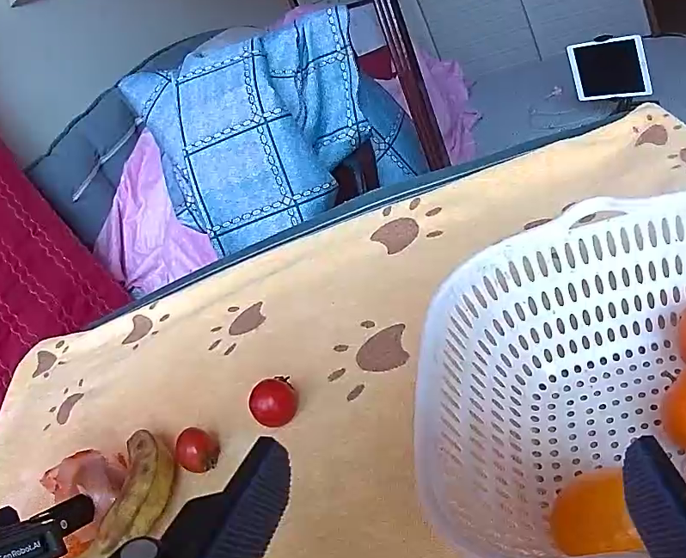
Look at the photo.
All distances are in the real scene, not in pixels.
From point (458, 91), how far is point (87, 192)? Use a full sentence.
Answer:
The direct distance between point (458, 91) and point (87, 192) works out to 145.8 cm.
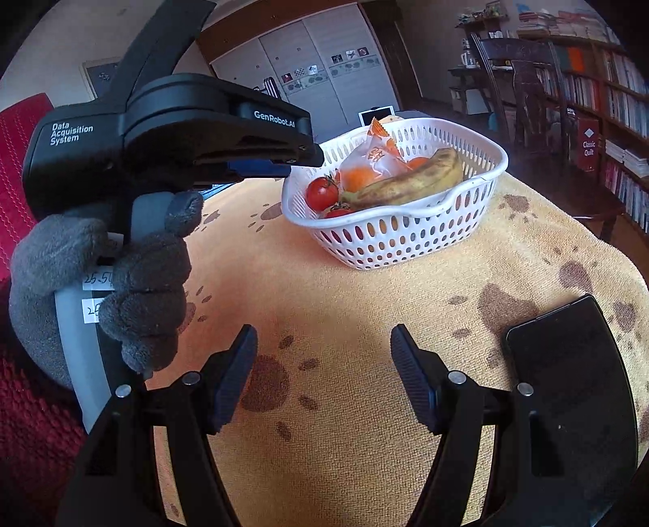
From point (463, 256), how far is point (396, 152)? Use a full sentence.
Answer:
The direct distance between point (463, 256) and point (396, 152) works out to 10.3 cm.
